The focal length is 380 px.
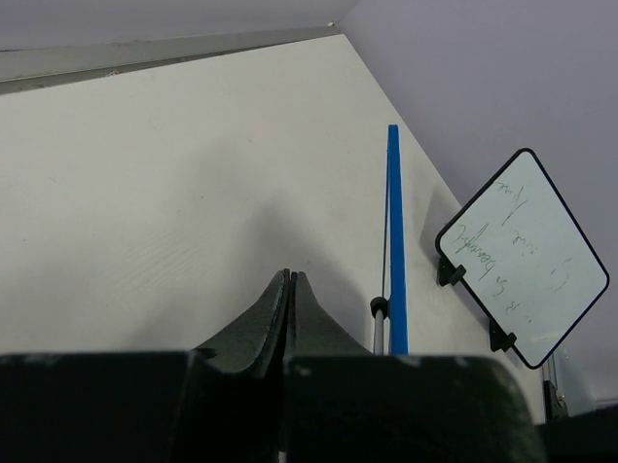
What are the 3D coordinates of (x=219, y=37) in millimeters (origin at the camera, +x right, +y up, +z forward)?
(-104, 224, 441)

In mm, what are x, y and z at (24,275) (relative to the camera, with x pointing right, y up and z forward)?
(-146, -23, 193)

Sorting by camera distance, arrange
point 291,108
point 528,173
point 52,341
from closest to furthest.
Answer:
1. point 52,341
2. point 291,108
3. point 528,173

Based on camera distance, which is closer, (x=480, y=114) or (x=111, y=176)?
(x=111, y=176)

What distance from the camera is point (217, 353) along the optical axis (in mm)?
72

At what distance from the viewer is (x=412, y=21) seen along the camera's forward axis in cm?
68.9

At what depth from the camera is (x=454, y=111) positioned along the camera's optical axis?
2.389 feet

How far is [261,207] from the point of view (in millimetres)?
345

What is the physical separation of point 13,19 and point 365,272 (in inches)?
14.05

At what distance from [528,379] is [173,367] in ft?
2.489

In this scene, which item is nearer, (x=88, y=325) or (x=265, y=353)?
(x=265, y=353)

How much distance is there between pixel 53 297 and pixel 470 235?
0.498m

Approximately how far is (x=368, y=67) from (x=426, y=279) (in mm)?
455

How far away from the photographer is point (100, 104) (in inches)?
10.68

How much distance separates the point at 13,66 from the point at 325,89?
15.10 inches

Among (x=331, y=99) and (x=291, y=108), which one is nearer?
(x=291, y=108)

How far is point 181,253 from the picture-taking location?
26.5 cm

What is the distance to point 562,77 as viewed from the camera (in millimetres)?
635

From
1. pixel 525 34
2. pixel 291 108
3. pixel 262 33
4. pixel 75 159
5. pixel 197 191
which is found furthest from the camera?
pixel 525 34

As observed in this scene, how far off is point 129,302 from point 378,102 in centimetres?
57.5

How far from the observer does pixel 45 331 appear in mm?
189

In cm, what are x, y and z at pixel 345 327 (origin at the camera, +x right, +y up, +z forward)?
(3.4, -9.0, 35.7)

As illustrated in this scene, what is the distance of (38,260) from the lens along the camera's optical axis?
20.1 centimetres
